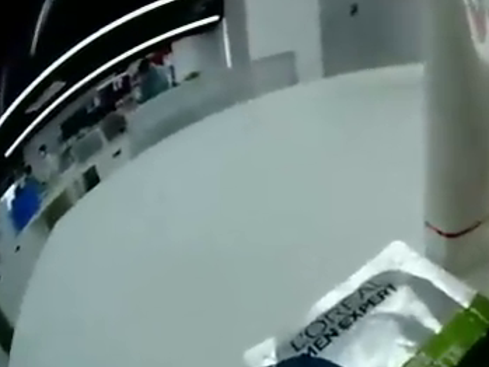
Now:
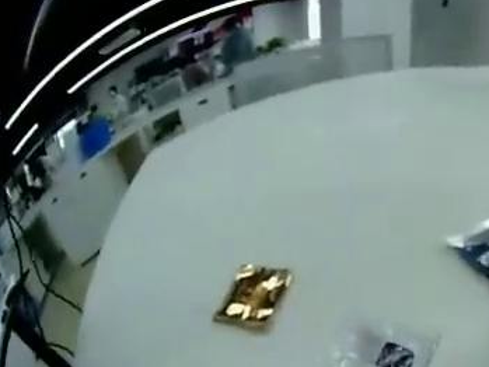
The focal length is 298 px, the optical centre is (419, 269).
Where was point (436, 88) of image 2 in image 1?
[323, 97]
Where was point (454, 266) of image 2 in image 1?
out of view
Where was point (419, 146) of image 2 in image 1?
[266, 178]
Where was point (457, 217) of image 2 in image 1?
[277, 300]
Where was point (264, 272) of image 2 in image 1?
out of view
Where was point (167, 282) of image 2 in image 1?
out of view
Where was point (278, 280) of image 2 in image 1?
out of view
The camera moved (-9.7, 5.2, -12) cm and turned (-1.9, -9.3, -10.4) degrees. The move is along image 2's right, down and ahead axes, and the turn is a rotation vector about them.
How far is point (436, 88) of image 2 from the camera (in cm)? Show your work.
In image 1: (323, 97)
Lens distortion: too large to triangulate
Estimated depth ≈ 70.4 cm
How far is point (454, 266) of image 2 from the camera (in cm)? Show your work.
In image 1: out of view, so can't triangulate
Estimated depth ≈ 24.8 cm
